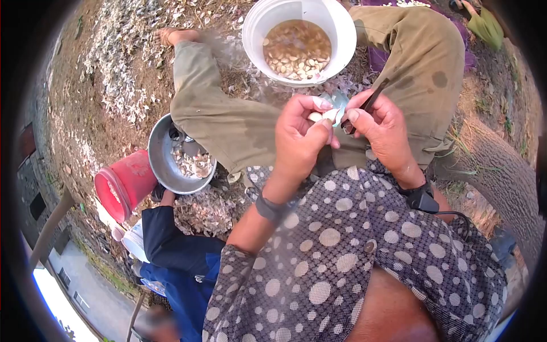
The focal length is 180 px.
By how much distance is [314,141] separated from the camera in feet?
0.704

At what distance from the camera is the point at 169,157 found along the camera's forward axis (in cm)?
76.4

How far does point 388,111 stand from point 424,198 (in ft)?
0.468

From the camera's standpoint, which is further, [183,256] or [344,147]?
[183,256]

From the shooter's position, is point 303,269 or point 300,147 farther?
point 300,147

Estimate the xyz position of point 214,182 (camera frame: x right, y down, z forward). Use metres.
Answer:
(-0.368, 0.033, 0.898)

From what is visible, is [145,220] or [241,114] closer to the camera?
[241,114]

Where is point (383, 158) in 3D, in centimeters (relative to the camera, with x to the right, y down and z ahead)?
(13.8, -2.4, 21.3)

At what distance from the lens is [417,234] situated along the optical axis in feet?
0.518

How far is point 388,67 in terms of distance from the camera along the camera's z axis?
0.922 ft

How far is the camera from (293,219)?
0.266 m

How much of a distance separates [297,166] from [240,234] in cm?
18.4

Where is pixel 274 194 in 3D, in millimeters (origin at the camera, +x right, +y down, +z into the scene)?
(-14, 29, 275)

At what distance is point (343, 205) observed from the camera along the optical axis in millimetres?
235

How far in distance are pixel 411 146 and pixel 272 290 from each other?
1.110 feet

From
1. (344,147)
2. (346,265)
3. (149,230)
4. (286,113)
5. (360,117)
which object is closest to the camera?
(346,265)

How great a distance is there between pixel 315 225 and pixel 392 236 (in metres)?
0.104

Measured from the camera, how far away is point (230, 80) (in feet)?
2.094

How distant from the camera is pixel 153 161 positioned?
681 mm

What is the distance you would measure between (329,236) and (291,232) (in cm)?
6.1

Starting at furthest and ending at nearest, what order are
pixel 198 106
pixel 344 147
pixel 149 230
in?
pixel 149 230, pixel 198 106, pixel 344 147

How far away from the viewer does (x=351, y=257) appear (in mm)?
167

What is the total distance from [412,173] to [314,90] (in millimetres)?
514
